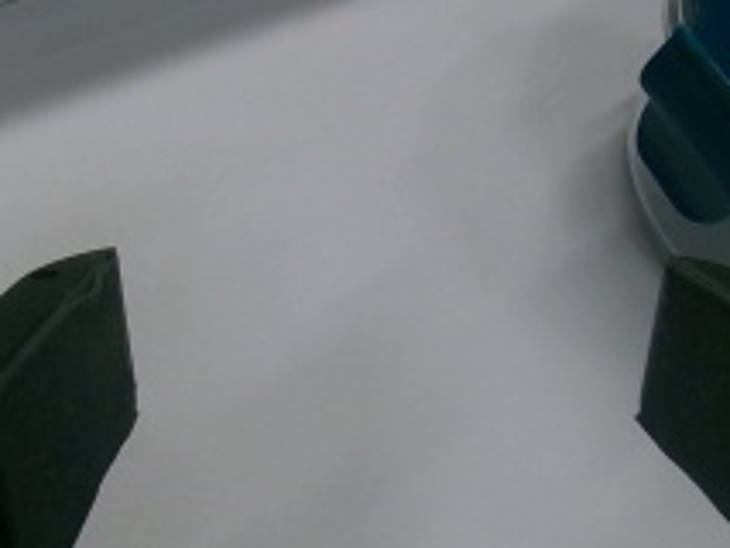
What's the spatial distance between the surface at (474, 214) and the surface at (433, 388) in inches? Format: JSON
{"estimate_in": 2.5}
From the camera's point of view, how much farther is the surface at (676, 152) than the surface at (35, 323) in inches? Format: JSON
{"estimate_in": 4.4}
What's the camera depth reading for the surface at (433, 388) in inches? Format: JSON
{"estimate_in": 7.7}
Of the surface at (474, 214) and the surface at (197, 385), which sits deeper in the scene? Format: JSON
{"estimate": "surface at (474, 214)"}
